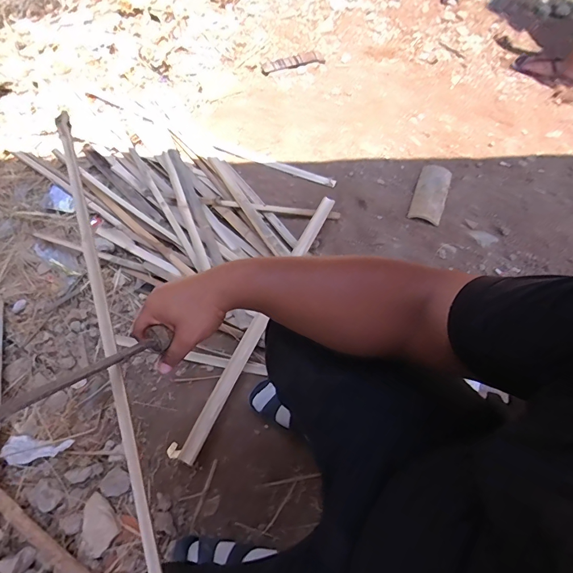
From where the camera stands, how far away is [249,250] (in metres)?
1.021

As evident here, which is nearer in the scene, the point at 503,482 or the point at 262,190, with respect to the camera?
the point at 503,482

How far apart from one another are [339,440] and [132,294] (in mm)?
715

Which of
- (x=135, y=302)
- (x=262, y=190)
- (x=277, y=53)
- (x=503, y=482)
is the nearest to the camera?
(x=503, y=482)

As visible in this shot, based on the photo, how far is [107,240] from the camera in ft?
3.294

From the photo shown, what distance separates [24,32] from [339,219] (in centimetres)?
147.2

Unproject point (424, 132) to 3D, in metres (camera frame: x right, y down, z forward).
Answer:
(0.431, -0.481, 1.216)

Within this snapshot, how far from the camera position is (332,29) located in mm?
1532

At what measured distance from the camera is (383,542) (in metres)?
0.409

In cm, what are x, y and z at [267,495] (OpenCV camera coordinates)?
(-3.8, 41.8, 77.6)

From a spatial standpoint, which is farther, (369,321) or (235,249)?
(235,249)

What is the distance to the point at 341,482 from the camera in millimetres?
436

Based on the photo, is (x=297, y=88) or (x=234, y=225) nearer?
(x=234, y=225)

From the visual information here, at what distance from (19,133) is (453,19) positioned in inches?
62.45

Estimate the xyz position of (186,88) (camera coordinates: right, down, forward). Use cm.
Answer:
(-35.1, -69.7, 136.7)

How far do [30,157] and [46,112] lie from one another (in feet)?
0.658

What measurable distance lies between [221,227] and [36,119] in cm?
74.4

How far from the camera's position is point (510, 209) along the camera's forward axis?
103.3 cm

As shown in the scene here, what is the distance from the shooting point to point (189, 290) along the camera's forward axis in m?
0.410

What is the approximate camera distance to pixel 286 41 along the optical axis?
150.0 cm

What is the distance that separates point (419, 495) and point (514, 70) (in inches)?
56.52

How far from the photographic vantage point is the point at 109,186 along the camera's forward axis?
3.534 ft

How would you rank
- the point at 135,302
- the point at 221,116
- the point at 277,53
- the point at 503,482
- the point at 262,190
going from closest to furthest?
1. the point at 503,482
2. the point at 135,302
3. the point at 262,190
4. the point at 221,116
5. the point at 277,53
